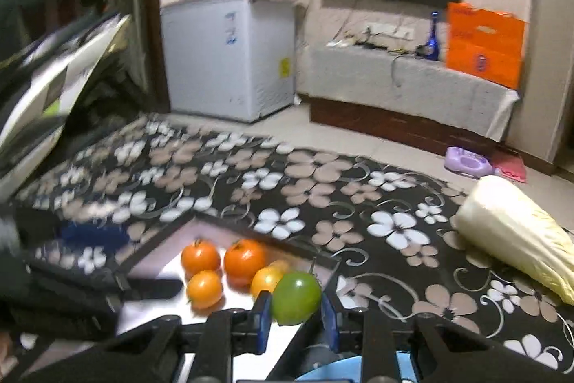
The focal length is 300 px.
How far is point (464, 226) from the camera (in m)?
0.313
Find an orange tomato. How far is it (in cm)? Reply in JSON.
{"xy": [204, 290], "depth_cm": 24.5}
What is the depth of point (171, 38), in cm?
174.3
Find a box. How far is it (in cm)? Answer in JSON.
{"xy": [485, 41], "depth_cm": 107.6}
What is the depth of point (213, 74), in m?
1.764
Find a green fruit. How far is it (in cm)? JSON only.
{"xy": [297, 293], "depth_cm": 13.8}
